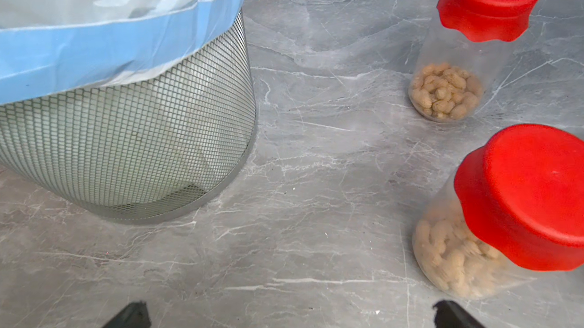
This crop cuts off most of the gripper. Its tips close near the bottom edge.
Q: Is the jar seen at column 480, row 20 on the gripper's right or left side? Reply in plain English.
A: To bring the tool in line with the jar seen at column 480, row 20, nudge it right.
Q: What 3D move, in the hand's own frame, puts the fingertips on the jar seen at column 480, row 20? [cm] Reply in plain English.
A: In the end effector's own frame, reaching the jar seen at column 480, row 20 takes a move of 14.7 centimeters right, 6.6 centimeters up and 19.2 centimeters forward.
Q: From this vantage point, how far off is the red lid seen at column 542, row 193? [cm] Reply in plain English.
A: The red lid seen at column 542, row 193 has a depth from the camera of 14.9 centimeters.
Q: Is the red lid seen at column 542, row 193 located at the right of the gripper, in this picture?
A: Yes.
